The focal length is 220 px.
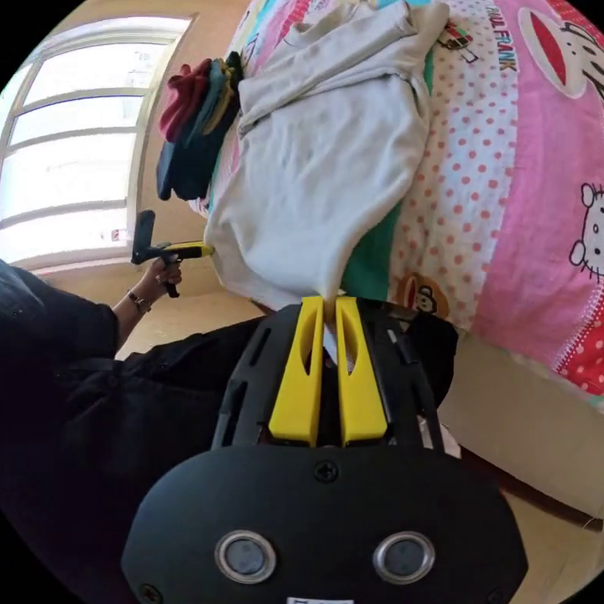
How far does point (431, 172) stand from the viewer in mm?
180

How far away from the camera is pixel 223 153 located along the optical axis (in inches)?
22.92

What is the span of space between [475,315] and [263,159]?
1.412 feet

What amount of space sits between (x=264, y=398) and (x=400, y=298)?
0.221 m

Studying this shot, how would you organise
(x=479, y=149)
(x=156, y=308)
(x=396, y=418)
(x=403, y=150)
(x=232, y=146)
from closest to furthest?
(x=396, y=418), (x=479, y=149), (x=403, y=150), (x=232, y=146), (x=156, y=308)

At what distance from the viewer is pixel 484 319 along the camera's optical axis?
16.4cm

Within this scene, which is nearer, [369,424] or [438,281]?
[369,424]

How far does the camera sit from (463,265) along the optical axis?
0.167 metres

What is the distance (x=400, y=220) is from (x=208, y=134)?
0.691 m

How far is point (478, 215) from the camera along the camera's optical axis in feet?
0.480

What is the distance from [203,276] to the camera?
1.639 m

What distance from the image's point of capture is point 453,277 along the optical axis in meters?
0.178

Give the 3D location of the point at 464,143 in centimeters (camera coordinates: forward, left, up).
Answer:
(14.3, -15.9, 16.4)

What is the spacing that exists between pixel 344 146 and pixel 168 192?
2.370 ft

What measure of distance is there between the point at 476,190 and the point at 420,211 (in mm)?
65

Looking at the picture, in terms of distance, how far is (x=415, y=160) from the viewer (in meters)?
0.180

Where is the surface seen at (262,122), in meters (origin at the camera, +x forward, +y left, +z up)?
(0.367, 0.094, 0.379)

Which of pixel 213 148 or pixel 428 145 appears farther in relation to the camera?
pixel 213 148

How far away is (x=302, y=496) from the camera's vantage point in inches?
1.53

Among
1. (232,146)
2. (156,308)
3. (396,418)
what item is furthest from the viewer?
(156,308)

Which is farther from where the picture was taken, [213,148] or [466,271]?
[213,148]

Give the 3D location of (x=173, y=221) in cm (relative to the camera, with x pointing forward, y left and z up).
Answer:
(129.6, 89.0, 54.4)

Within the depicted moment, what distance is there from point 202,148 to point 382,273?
2.351ft
